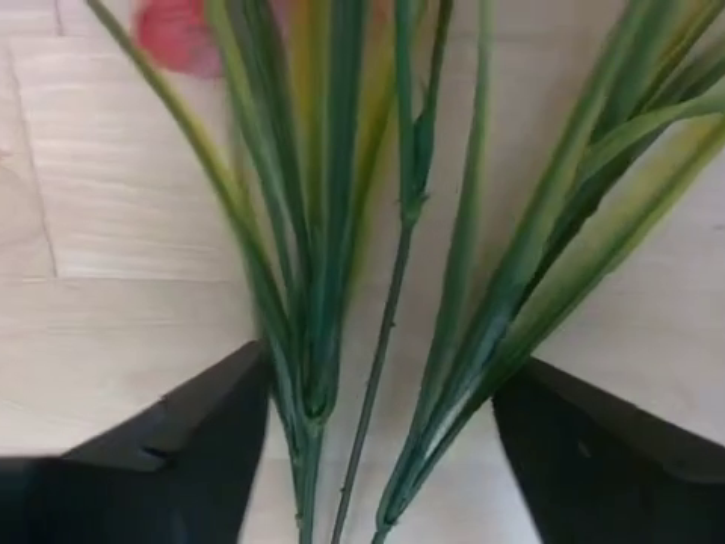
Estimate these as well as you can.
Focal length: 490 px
Prompt: Distance from camera: which is greater, the point at (213, 411) or the point at (15, 132)?
Options: the point at (213, 411) | the point at (15, 132)
Response: the point at (15, 132)

Prompt: Distance from camera: which is greater, the point at (349, 277) or the point at (132, 452)?
Options: the point at (349, 277) | the point at (132, 452)
Response: the point at (349, 277)

Prompt: Quick one: depth of the point at (541, 171)?
Options: 0.09 meters | 0.17 meters
Response: 0.09 meters

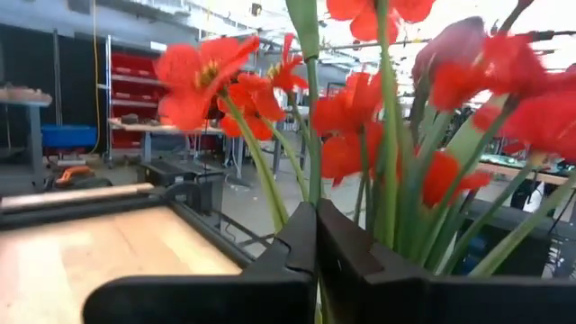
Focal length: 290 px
Prompt: Distance from camera: which is greater, the point at (257, 215) or the point at (2, 248)?
Options: the point at (257, 215) | the point at (2, 248)
Response: the point at (257, 215)

Prompt: Distance from camera: which is greater, the point at (68, 132) or the point at (96, 184)?
Options: the point at (96, 184) | the point at (68, 132)
Response: the point at (68, 132)

Prompt: Quick one: depth of the point at (38, 182)?
Options: 2.18 meters | 1.29 meters
Response: 2.18 meters

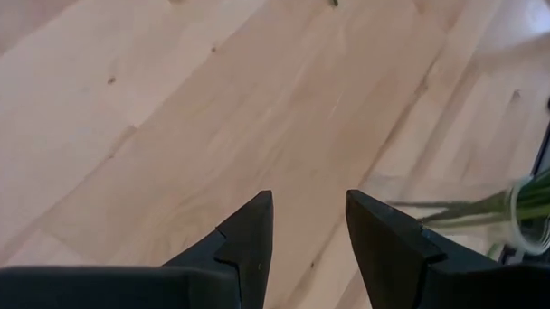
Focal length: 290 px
Prompt: Distance from camera: which is greater, the point at (174, 250) or the point at (300, 149)?
Options: the point at (300, 149) | the point at (174, 250)
Response: the point at (300, 149)

Prompt: Distance from camera: which is greater, the point at (123, 173) or the point at (384, 217)?
Options: the point at (384, 217) | the point at (123, 173)
Response: the point at (123, 173)

Prompt: Quick one: depth of the point at (200, 199)?
Options: 0.24 meters | 0.16 meters
Response: 0.24 meters

